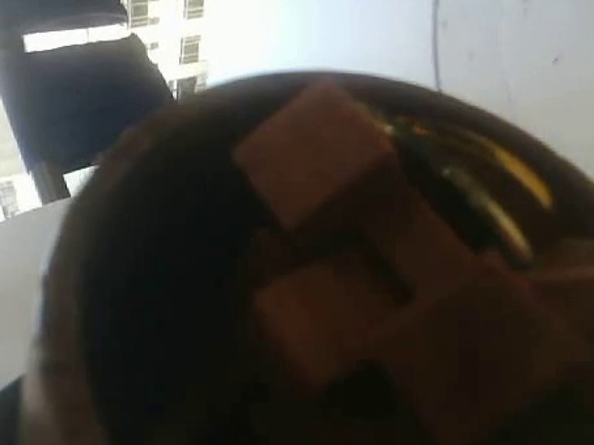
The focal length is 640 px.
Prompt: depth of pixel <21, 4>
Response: 1.30 m

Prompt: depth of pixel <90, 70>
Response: 1.23 m

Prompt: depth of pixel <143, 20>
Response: 3.11 m

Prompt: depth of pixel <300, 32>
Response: 0.50 m

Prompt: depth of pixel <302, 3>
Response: 0.49 m

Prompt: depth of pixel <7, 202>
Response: 2.89 m

